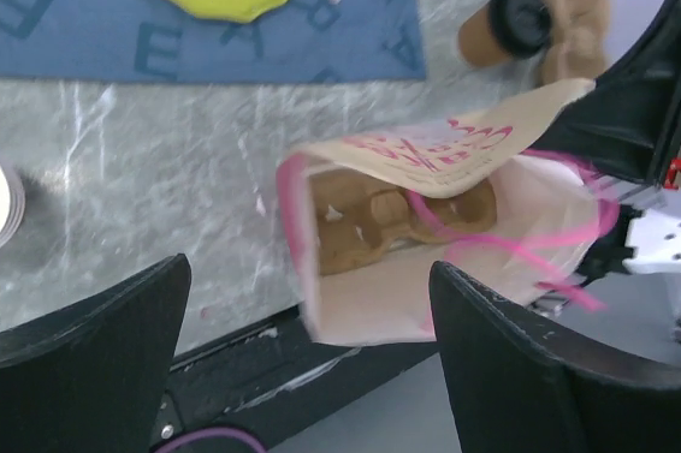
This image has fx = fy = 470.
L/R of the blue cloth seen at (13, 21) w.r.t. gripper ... left
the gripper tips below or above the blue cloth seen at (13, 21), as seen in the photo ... below
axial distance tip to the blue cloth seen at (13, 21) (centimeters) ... 32
